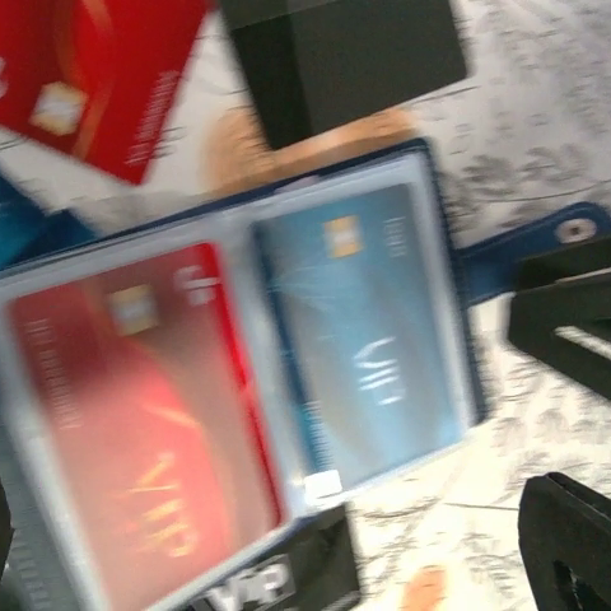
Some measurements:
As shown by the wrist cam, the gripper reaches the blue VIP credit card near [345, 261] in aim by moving up.
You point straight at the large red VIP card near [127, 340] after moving 1.3 inches to the left and 0.3 inches up.
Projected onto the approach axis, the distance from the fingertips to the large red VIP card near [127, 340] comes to 1.8 inches.
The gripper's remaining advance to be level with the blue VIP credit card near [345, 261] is 3.1 inches.
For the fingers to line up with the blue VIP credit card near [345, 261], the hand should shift 0.9 inches to the right.
